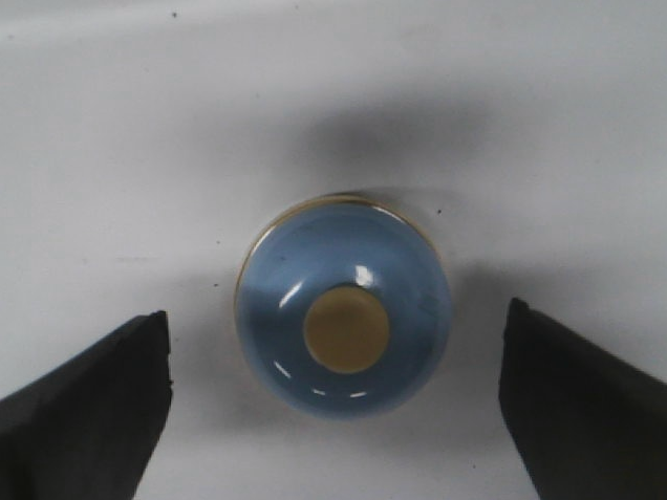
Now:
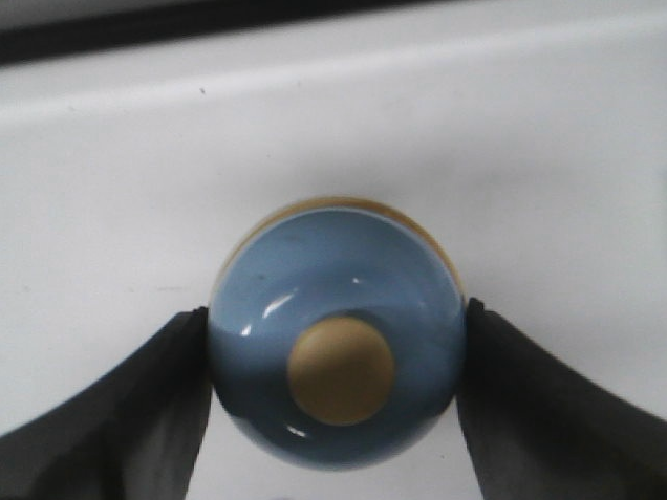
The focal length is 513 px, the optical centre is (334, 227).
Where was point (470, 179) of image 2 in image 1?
[522, 118]
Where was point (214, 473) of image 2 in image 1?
[191, 482]
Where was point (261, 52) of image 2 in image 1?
out of view
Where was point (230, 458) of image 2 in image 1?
[210, 465]
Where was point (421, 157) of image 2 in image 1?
[458, 88]
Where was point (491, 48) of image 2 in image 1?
out of view
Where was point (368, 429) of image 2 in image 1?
moved
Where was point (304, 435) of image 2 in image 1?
moved
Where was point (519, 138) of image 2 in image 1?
[589, 63]
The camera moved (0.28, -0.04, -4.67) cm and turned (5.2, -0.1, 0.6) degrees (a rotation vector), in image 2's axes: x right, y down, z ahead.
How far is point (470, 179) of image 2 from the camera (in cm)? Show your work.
Match in image 1: (522, 118)
Lens distortion: small
With the camera's turn undone = (522, 118) rotated by (-5.2, 0.1, -0.6) degrees = (519, 164)
Disparity in x = 519 - 470 = 49 px
Pixels from centre = 519 - 334 = 185 px
Depth = (focal length * move right - pixels from centre * move ahead) / disparity = (513 * 0.28 - 185 * (-4.67)) / 49 = (143.64 - (-863.95)) / 49 = 1007.59 / 49 = 20.6 cm
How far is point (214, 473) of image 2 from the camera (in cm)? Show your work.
Match in image 1: (191, 482)
Lens distortion: small
With the camera's turn undone = (191, 482) rotated by (-5.2, 0.1, -0.6) degrees = (188, 544)
Disparity in y = 544 - 473 = 71 px
Pixels from centre = 544 - 227 = 317 px
Depth = (focal length * move down - pixels from centre * move ahead) / disparity = (513 * (-0.04) - 317 * (-4.67)) / 71 = (-20.52 - (-1480.39)) / 71 = 1459.87 / 71 = 20.6 cm
